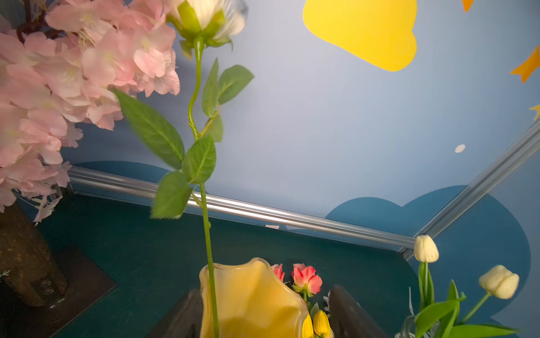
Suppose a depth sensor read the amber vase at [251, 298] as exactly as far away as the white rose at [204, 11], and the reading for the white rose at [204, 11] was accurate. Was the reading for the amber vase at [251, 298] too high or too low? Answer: too low
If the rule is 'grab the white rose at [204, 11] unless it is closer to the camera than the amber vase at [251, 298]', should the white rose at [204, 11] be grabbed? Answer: no
